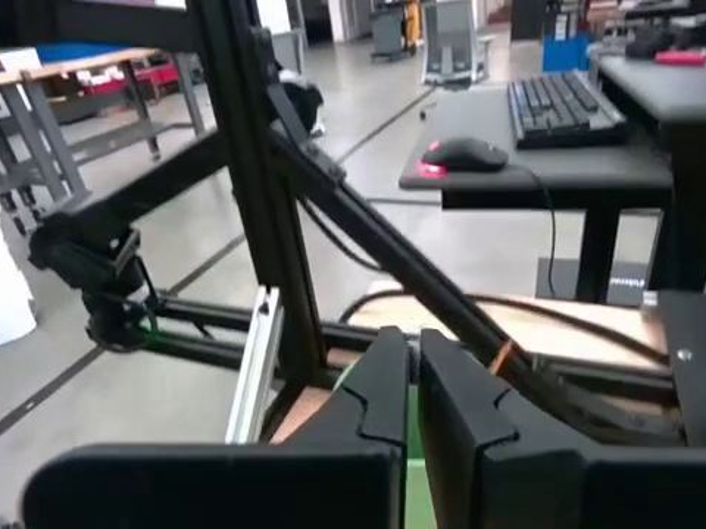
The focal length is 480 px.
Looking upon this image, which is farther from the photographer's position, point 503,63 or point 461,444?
point 503,63

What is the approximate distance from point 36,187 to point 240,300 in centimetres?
225.2

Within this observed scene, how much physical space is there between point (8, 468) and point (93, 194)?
57.97 inches

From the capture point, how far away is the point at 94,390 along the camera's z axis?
1.784 metres

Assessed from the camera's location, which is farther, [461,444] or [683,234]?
[683,234]

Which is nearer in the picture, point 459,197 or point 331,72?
point 459,197

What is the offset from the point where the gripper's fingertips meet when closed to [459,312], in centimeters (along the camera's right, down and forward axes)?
(6.1, 1.4, 22.4)

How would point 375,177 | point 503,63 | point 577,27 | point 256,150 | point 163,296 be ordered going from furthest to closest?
point 503,63 > point 577,27 > point 375,177 > point 163,296 > point 256,150

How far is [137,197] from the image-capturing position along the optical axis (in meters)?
0.481

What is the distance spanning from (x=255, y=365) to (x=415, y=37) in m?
6.097

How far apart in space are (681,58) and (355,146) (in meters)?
3.050

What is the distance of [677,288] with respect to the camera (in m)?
0.678

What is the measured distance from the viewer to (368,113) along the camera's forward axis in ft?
14.150

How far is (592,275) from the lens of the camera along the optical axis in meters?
1.222

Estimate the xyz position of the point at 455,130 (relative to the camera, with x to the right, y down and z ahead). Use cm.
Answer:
(18.8, -24.7, 87.3)

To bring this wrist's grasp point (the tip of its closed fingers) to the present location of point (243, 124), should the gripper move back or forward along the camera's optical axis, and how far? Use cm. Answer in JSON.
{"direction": "forward", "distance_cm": 21.2}

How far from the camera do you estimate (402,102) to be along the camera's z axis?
176.53 inches

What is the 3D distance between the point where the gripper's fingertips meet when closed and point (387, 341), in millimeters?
14

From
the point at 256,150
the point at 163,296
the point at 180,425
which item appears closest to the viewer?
the point at 256,150

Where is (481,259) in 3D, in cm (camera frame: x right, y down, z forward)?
(58.7, -2.3, 216.4)

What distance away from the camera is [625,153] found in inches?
26.16

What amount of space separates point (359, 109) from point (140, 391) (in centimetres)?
344.0

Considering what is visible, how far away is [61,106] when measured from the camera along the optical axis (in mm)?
3461

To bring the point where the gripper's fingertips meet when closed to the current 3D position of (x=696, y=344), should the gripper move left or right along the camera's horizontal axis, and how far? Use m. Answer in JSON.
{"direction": "right", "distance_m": 0.268}

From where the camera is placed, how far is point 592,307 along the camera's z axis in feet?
1.569

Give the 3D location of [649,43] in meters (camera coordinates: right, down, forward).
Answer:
(0.543, -0.406, 0.855)

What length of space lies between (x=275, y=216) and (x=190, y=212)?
306.0 centimetres
